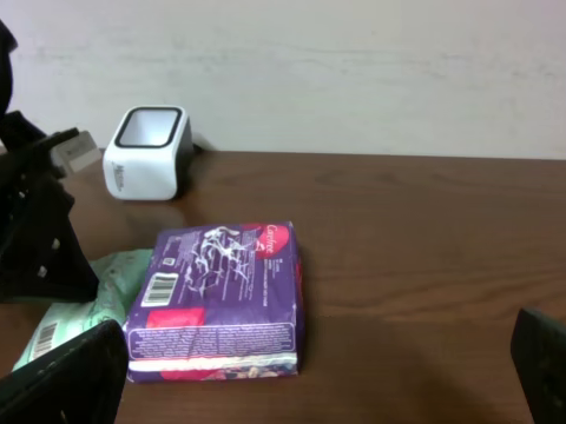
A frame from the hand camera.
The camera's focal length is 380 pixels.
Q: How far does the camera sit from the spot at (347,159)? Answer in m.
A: 0.583
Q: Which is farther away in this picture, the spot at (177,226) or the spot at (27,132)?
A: spot at (177,226)
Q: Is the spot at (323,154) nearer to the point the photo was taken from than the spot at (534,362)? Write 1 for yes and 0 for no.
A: 0
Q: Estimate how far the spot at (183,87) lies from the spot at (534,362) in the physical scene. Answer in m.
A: 0.571
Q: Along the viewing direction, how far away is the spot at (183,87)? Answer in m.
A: 0.570
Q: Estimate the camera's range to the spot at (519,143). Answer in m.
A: 0.559
